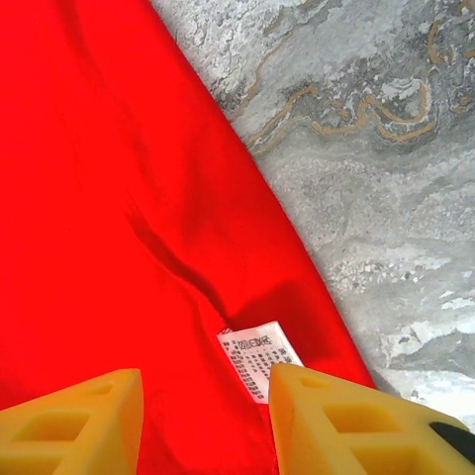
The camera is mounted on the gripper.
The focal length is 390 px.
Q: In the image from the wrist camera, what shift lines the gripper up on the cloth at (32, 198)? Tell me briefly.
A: 7.8 centimetres left and 1.3 centimetres up.
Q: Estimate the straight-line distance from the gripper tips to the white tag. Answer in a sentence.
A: That's about 5.2 centimetres.
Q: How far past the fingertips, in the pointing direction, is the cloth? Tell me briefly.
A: 9.9 centimetres.
